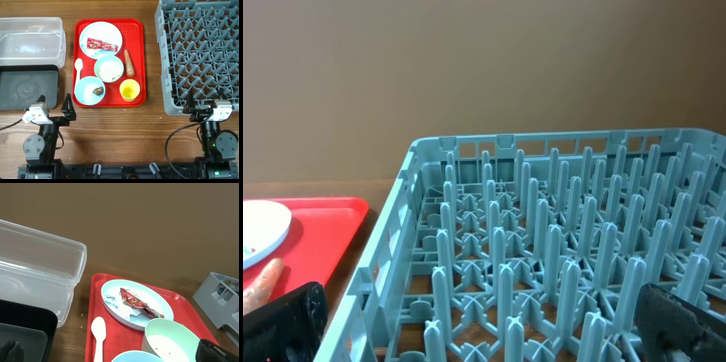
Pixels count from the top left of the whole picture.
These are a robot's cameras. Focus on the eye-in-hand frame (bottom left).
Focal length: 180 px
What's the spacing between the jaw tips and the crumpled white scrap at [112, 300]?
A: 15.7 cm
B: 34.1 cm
B
